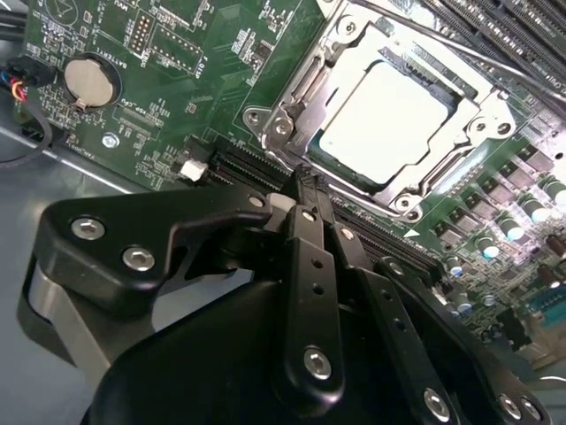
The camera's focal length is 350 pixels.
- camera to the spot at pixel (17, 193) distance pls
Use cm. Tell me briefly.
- Around 14.4 cm.
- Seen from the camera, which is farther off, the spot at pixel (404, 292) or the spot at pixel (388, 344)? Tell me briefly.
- That would be the spot at pixel (404, 292).
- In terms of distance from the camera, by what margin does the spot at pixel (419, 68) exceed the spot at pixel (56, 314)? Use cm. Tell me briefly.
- Roughly 6.6 cm.
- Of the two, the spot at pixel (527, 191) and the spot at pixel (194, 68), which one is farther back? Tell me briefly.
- The spot at pixel (527, 191) is the farther one.
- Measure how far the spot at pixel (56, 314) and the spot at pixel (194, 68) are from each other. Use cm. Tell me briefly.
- Just about 11.0 cm.
